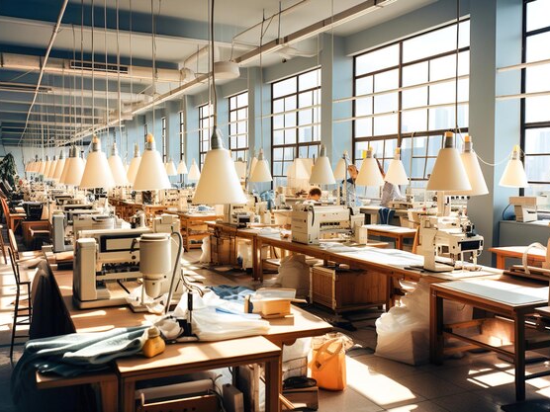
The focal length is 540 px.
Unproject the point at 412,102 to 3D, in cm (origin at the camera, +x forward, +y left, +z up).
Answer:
(1039, -266, 202)

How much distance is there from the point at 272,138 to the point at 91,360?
13.1 metres

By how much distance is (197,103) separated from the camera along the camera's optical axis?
19.1 meters

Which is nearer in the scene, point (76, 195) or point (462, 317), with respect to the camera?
point (462, 317)

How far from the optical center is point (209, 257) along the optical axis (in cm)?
915

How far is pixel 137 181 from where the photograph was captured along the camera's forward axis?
3359 millimetres

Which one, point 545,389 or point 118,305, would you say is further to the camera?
point 545,389

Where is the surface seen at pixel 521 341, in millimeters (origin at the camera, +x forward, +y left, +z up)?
(3669, -1701, -934)

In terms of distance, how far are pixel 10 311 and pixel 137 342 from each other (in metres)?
4.62

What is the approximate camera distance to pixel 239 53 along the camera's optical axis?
11506 millimetres

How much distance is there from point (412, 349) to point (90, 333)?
2.78 metres

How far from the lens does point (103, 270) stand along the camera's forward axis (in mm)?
3431

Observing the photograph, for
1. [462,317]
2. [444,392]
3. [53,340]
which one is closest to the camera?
[53,340]

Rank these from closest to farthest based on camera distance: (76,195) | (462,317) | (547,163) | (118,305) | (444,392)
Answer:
(118,305) < (444,392) < (462,317) < (547,163) < (76,195)

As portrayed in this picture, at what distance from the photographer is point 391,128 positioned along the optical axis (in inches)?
433

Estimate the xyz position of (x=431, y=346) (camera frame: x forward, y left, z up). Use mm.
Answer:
(4392, -1289, -1154)

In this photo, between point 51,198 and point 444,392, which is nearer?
point 444,392

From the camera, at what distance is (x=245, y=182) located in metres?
11.6

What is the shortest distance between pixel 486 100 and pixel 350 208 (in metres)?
3.23

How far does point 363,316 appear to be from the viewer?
586 cm

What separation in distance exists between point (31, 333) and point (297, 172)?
6894mm

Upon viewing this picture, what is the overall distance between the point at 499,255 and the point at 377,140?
5171 millimetres

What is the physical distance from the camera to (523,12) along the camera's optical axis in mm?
8122
